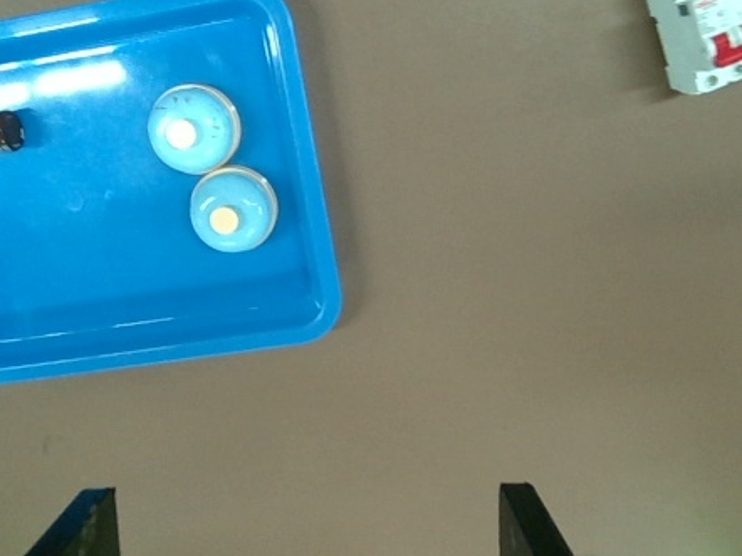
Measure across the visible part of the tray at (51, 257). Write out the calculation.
Physical size ~ 26.3 cm
Edge pixels: (56, 12), (120, 367)
Size in pixels = sqrt((120 - 56)**2 + (367 - 12)**2) = 361 px
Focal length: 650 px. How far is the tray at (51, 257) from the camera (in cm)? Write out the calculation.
Distance from the camera = focal length * physical size / size in pixels = 650 * 26.3 / 361 = 47.4 cm
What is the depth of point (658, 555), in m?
0.575
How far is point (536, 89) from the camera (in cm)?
46.2
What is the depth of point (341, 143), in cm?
48.2
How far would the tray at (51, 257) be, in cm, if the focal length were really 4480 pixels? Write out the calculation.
Distance from the camera = focal length * physical size / size in pixels = 4480 * 26.3 / 361 = 326.4 cm
